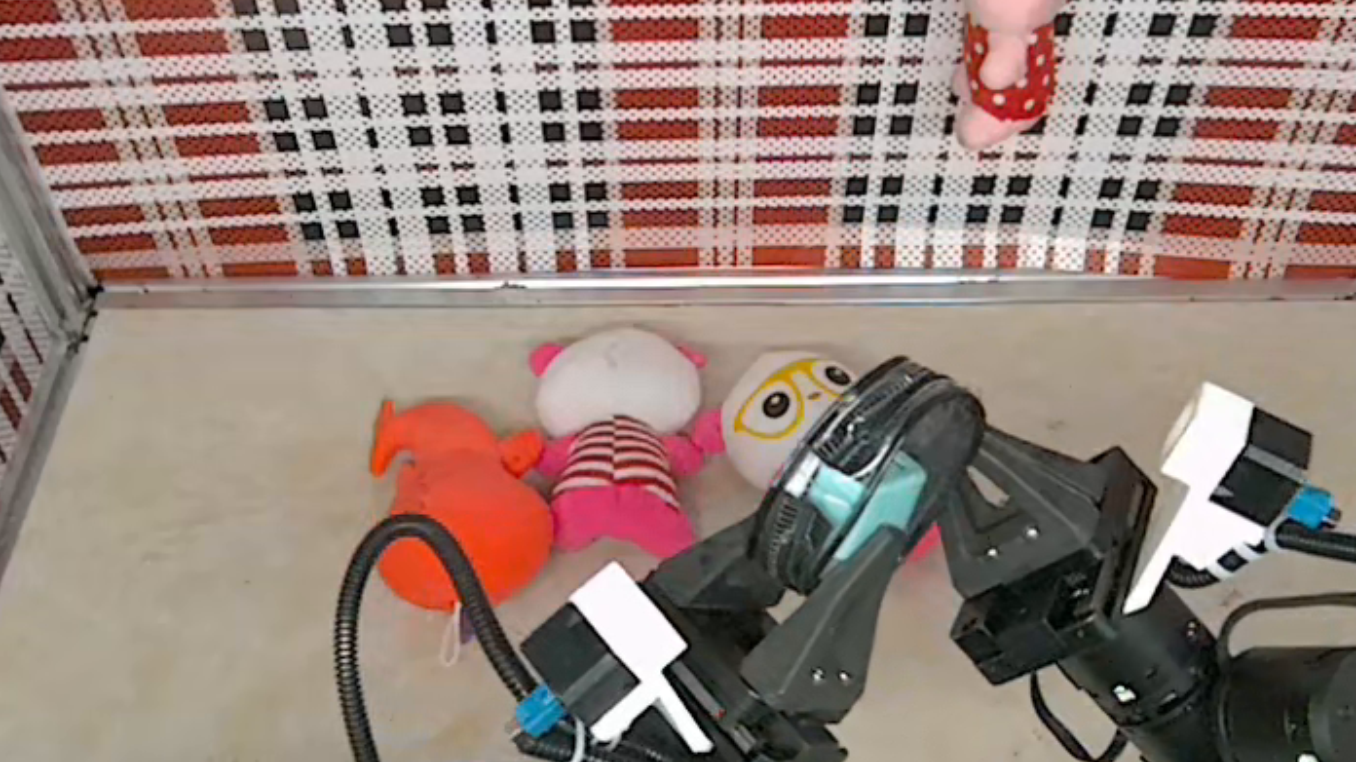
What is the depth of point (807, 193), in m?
1.248
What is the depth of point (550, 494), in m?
1.030
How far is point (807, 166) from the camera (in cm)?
121.3
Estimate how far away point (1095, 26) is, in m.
1.096
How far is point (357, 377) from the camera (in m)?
1.196
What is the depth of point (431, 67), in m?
1.116
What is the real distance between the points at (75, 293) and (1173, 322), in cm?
95.5
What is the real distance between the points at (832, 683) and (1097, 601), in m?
0.107
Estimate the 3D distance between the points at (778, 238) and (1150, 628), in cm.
74.8
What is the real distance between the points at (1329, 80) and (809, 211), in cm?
43.4
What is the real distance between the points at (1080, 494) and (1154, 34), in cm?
64.3
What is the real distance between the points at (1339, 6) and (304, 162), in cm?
82.2
